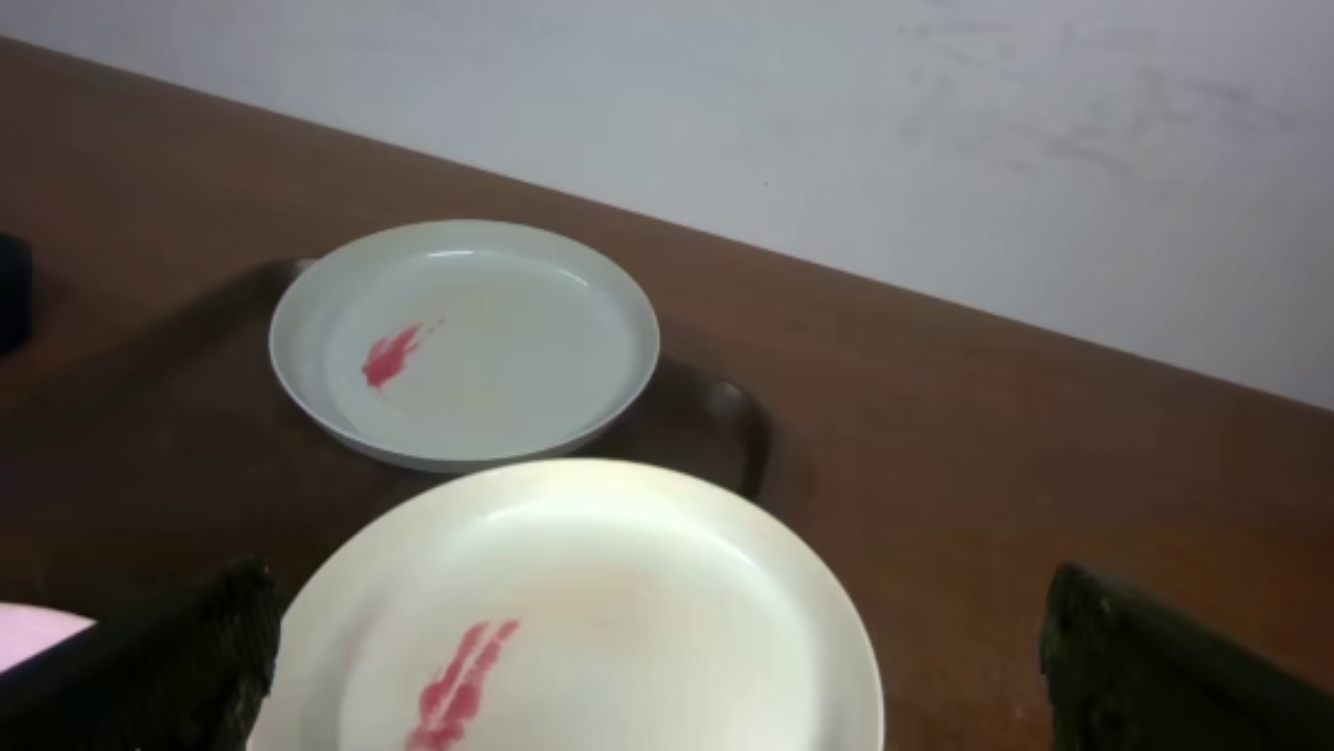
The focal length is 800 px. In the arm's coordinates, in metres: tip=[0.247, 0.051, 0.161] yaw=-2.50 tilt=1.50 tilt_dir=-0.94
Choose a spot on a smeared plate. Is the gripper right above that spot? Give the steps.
Smeared plate: pixel (577, 606)
Going straight down, the gripper lands: below the picture
Offset right in the picture ≈ 0.000 m
Offset up in the picture ≈ 0.136 m
Picture right, in the arm's axes = (cos(yaw), sin(yaw)) = (cos(-2.50), sin(-2.50)) = (-0.801, -0.598)
Picture up, in the arm's axes = (-sin(yaw), cos(yaw)) = (0.598, -0.801)
Move = offset right × picture right + offset up × picture up = 0.000 × (-0.801, -0.598) + 0.136 × (0.598, -0.801) = (0.081, -0.109) m
Target = tip + move = (0.247, 0.051) + (0.081, -0.109) = (0.328, -0.058) m
Length of the move = √(0.081² + (-0.109)²) = 0.136 m
Lined up (within 0.02 m)? 0.136 ≥ 0.02, so no
